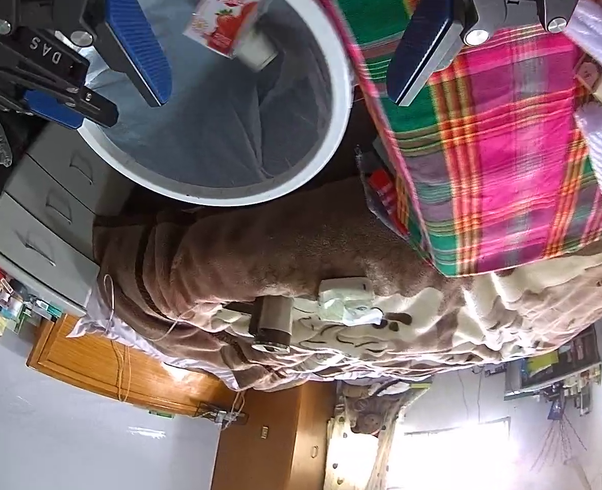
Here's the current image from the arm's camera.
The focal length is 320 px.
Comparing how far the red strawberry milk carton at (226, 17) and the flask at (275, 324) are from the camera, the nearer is the red strawberry milk carton.
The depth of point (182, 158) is twenty-nine centimetres.
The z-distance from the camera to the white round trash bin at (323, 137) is twenty-two centimetres.
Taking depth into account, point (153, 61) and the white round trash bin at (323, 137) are fifteen centimetres apart.
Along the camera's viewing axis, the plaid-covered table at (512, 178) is twenty-three centimetres out.
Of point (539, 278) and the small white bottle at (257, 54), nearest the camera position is the small white bottle at (257, 54).
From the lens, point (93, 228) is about seventy-eight centimetres away.
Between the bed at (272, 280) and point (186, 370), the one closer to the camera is the bed at (272, 280).
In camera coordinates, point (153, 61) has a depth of eight centimetres.
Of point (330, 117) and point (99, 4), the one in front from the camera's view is point (99, 4).
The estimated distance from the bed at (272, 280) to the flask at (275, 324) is twelve centimetres.
